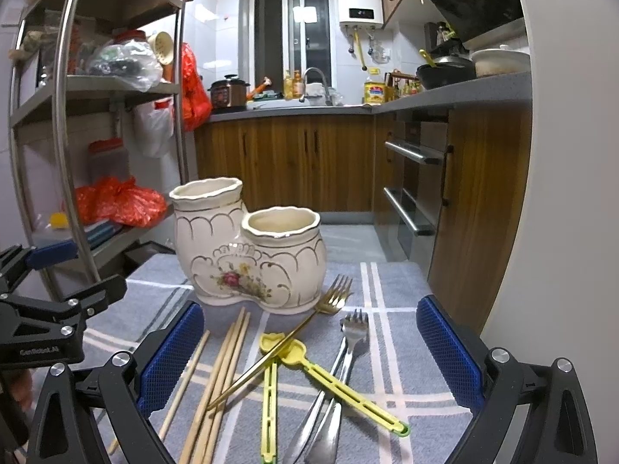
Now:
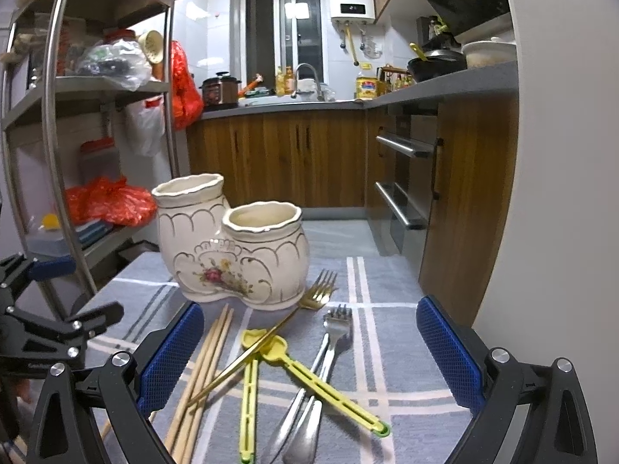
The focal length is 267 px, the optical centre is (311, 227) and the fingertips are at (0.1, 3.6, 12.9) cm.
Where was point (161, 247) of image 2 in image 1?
[177, 250]
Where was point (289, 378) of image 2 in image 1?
[309, 381]
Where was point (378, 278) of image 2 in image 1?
[391, 283]
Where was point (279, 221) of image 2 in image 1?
[299, 227]
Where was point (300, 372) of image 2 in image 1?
[320, 375]
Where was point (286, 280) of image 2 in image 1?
[304, 285]
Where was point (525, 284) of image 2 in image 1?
[536, 291]
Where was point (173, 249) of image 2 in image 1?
[190, 252]
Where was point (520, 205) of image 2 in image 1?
[530, 212]
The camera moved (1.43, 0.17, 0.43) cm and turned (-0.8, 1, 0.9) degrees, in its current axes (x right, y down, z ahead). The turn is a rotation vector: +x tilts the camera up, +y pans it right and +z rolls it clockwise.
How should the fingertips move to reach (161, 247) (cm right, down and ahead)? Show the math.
Match in image 1: (177, 250)
Lens distortion: too large to triangulate
Depth ≈ 25.5 cm
Right of the camera ≈ -16.3 cm
Down from the camera ≈ 2.2 cm
Offset = (right, down, depth) - fingertips = (-16.3, 2.2, 25.5) - (0.1, 3.6, 12.9) = (-16.4, -1.4, 12.6) cm
If I closed now, would that point be between the fingertips? no
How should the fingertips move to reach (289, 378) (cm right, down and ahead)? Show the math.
Match in image 1: (309, 381)
Lens distortion: too large to triangulate
Depth ≈ 19.2 cm
Right of the camera ≈ -1.8 cm
Down from the camera ≈ 12.3 cm
Offset = (right, down, depth) - fingertips = (-1.8, 12.3, 19.2) - (0.1, 3.6, 12.9) = (-1.9, 8.7, 6.3) cm
If I closed now, would that point be between the fingertips? no
